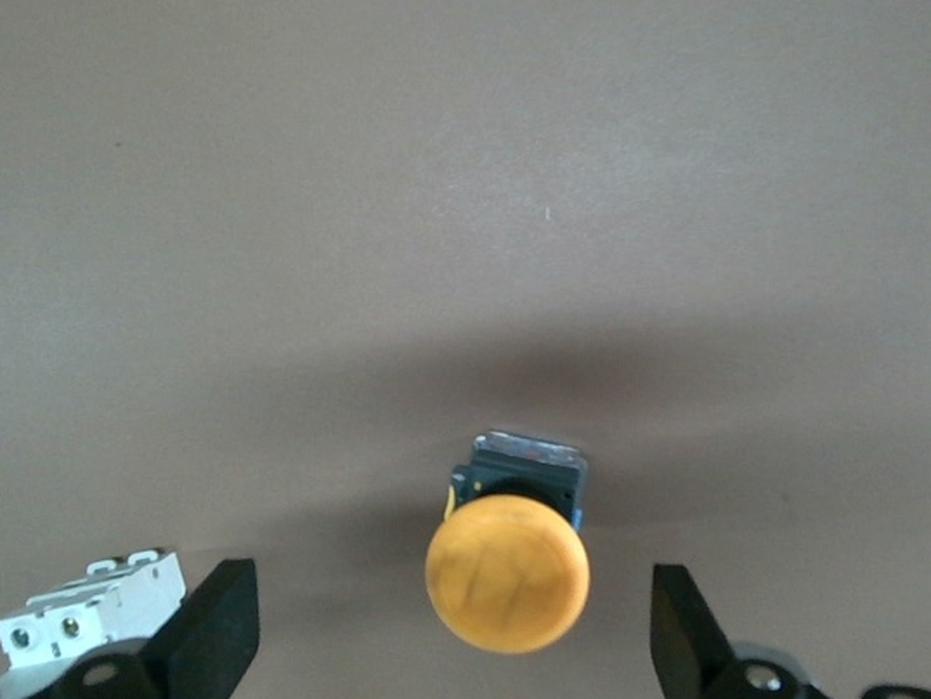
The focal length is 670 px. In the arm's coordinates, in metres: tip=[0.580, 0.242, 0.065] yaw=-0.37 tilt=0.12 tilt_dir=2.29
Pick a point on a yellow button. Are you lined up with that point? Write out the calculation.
Yellow button: pixel (508, 568)
Where the gripper would land: (461, 581)
Gap right in the picture: about 0.012 m
Gap up in the picture: about 0.006 m
Picture right, in the arm's axes = (cos(yaw), sin(yaw)) = (cos(-0.37), sin(-0.37)) = (0.932, -0.362)
Picture up, in the arm's axes = (-sin(yaw), cos(yaw)) = (0.362, 0.932)
Move = gap right * picture right + gap up * picture up = 0.012 * (0.932, -0.362) + 0.006 * (0.362, 0.932) = (0.013, 0.001) m
Goal = tip + move = (0.580, 0.242) + (0.013, 0.001) = (0.593, 0.243) m
Distance to move = sqrt(0.013^2 + 0.001^2) = 0.013 m
Lined up (within 0.02 m)? 0.013 < 0.02, so yes
